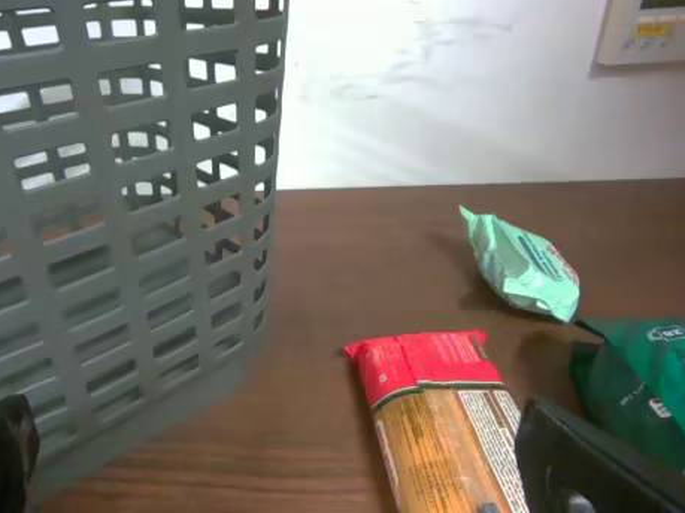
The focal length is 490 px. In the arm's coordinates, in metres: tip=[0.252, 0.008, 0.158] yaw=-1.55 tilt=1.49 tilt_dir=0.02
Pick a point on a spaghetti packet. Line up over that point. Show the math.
Spaghetti packet: pixel (452, 415)
Going straight down, the gripper lands: below the image
Error right in the image ~ 0.086 m
Error up in the image ~ 0.114 m
Image right, in the arm's axes = (cos(yaw), sin(yaw)) = (cos(-1.55), sin(-1.55)) = (0.021, -1.000)
Image up, in the arm's axes = (-sin(yaw), cos(yaw)) = (1.000, 0.021)
Move = error right * image right + error up * image up = 0.086 * (0.021, -1.000) + 0.114 * (1.000, 0.021) = (0.116, -0.084) m
Target = tip + move = (0.252, 0.008) + (0.116, -0.084) = (0.368, -0.076) m
Distance to move = sqrt(0.116**2 + (-0.084)**2) = 0.143 m
Lined up already (within 0.02 m)? 0.143 >= 0.02, so no
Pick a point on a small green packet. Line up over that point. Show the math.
Small green packet: pixel (521, 263)
Going straight down, the gripper lands: below the image
Error right in the image ~ 0.179 m
Error up in the image ~ 0.250 m
Image right, in the arm's axes = (cos(yaw), sin(yaw)) = (cos(-1.55), sin(-1.55)) = (0.021, -1.000)
Image up, in the arm's axes = (-sin(yaw), cos(yaw)) = (1.000, 0.021)
Move = error right * image right + error up * image up = 0.179 * (0.021, -1.000) + 0.250 * (1.000, 0.021) = (0.254, -0.174) m
Target = tip + move = (0.252, 0.008) + (0.254, -0.174) = (0.506, -0.166) m
Distance to move = sqrt(0.254**2 + (-0.174)**2) = 0.308 m
Lined up already (within 0.02 m)? 0.308 >= 0.02, so no
